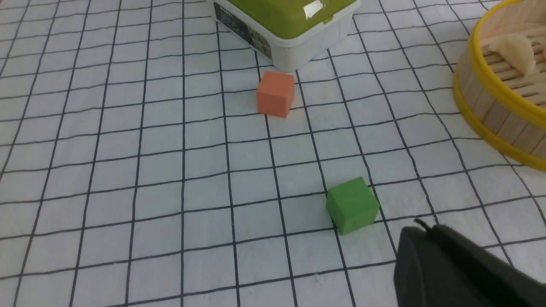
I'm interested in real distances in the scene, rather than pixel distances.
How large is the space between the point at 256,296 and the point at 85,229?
0.178 metres

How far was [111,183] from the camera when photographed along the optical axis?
0.400 metres

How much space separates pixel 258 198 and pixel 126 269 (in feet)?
0.445

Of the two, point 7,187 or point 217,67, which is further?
point 217,67

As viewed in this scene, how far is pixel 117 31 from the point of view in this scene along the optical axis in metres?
0.552

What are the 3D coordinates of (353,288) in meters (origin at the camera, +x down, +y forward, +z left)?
(0.112, 0.332, -0.066)

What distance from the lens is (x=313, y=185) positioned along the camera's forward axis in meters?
0.392

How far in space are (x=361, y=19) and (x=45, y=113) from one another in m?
0.431

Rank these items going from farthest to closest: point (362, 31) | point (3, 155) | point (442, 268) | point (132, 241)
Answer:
point (362, 31) > point (3, 155) > point (132, 241) > point (442, 268)

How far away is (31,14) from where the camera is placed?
587 millimetres

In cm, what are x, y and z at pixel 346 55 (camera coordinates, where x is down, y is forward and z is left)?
(-13.5, 50.6, -9.2)

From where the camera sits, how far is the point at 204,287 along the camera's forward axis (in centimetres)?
33.5

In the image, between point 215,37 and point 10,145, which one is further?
point 215,37

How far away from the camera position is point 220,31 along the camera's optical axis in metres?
0.544

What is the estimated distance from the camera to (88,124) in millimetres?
450

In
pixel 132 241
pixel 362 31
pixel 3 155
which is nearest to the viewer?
pixel 132 241

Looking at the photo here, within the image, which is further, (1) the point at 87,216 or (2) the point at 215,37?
(2) the point at 215,37

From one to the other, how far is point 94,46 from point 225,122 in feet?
0.787

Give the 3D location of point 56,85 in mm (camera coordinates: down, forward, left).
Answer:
(-92, 490, 278)

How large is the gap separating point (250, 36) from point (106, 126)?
0.683 feet

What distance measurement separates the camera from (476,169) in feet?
1.309

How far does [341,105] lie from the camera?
0.454m

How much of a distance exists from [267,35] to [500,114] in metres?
0.259
